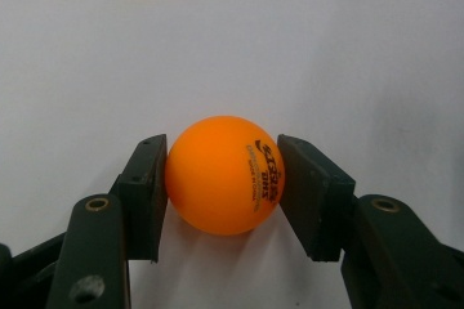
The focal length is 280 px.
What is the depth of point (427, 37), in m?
0.17
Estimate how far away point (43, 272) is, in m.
0.06
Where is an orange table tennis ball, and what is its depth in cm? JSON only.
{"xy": [224, 168], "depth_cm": 7.2}
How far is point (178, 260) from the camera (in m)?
0.10
